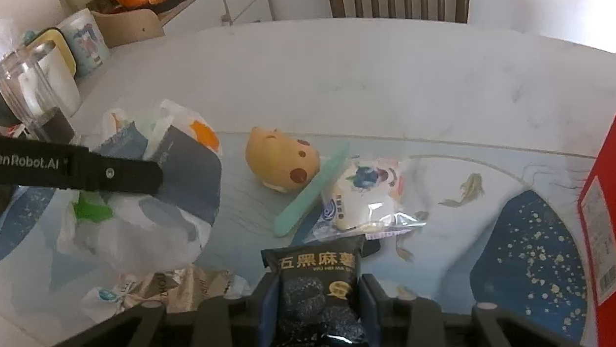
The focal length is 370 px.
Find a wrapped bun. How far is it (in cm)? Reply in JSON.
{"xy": [363, 189], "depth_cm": 27.0}
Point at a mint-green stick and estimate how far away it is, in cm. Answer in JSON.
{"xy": [315, 186], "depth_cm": 30.1}
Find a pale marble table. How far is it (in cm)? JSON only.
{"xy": [378, 66], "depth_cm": 46.1}
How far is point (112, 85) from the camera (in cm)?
57.5
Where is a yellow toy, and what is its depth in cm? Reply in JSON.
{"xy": [282, 164], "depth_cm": 30.3}
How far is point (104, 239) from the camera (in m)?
0.173
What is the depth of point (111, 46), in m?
0.712
